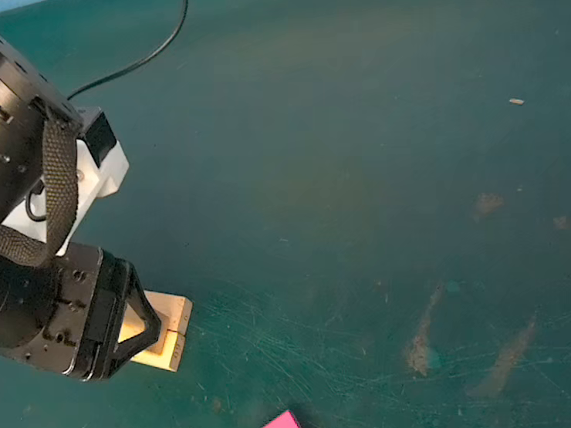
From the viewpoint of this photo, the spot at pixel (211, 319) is 38.3 cm away.
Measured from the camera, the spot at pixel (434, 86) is 42.0 cm away.
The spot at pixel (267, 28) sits 49.7 cm from the camera.
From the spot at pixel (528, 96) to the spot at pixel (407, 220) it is 11.5 cm.
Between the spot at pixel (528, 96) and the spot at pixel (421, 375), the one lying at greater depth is the spot at pixel (528, 96).
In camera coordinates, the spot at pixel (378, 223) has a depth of 38.3 cm.
